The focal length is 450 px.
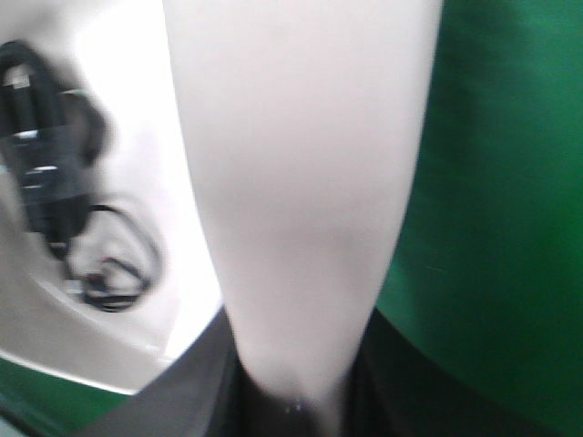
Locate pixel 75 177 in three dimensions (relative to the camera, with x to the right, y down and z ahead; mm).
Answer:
(-113, -13, 236)

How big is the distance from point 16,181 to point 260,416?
7.94 inches

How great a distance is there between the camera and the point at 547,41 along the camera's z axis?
0.224m

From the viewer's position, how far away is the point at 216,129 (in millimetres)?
69

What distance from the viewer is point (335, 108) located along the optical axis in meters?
0.065

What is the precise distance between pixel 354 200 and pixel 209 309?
0.198m

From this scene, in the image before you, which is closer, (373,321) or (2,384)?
(373,321)

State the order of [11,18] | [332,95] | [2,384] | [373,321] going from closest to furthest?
[332,95] → [373,321] → [11,18] → [2,384]

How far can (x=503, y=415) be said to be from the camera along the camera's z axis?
6.2 centimetres

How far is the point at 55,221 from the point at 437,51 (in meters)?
0.210

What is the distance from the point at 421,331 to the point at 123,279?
173 millimetres

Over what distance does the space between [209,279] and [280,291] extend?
174mm

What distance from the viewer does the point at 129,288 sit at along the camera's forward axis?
0.264 meters

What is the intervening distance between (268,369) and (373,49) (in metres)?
0.060

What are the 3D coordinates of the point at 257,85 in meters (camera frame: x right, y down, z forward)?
(-0.005, -0.017, 0.065)

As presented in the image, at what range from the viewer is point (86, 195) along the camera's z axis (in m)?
0.241

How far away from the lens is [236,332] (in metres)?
0.091

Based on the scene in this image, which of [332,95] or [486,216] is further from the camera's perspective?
[486,216]

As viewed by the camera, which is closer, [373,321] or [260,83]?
[260,83]

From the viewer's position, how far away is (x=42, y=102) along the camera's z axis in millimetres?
237

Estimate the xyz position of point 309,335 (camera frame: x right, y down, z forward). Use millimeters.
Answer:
(3, 24, 81)

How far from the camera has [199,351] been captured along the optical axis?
3.30 inches

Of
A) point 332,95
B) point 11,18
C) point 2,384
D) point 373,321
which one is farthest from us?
point 2,384
